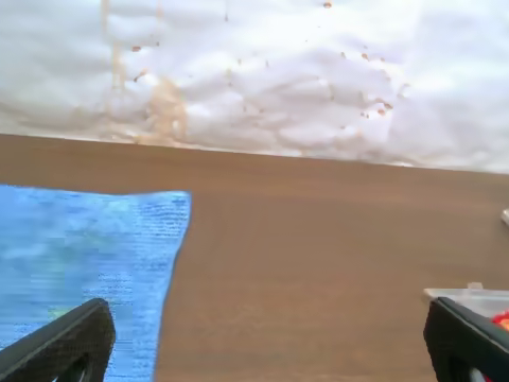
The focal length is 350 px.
How far are the tips of the gripper jaws from the cloth at (38, 249)? No need to be exact.
Around 13 inches to the cloth at (38, 249).
